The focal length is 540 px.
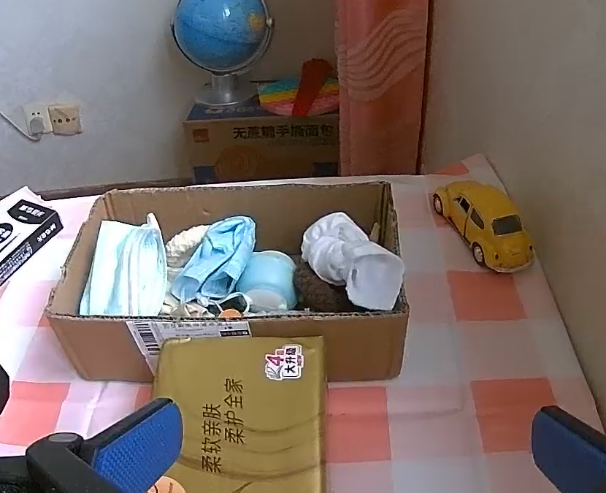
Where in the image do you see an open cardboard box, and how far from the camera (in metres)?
(363, 349), 0.323 metres

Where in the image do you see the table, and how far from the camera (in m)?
[429, 423], 0.317 m

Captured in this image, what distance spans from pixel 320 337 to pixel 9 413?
0.239 meters

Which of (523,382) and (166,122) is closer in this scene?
(523,382)

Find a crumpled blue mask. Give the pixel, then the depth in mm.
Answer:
(221, 255), 377 mm

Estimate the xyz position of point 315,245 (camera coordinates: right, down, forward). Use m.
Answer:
(0.008, -0.001, 0.363)

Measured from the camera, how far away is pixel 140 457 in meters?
0.107

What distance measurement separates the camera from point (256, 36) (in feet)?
3.491

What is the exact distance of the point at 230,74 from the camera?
3.813 feet

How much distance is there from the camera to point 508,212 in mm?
423

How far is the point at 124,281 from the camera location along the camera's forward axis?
13.60 inches

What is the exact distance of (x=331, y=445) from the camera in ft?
1.019

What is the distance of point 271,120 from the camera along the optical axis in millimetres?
1097

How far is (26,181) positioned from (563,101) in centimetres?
150.1

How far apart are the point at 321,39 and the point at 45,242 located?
3.071 ft

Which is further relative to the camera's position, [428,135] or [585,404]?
[428,135]

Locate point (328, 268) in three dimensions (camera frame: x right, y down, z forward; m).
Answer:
(0.016, 0.014, 0.352)

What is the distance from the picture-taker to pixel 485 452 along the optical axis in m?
0.296

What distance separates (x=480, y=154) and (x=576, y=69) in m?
0.247

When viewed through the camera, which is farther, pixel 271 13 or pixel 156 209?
pixel 271 13
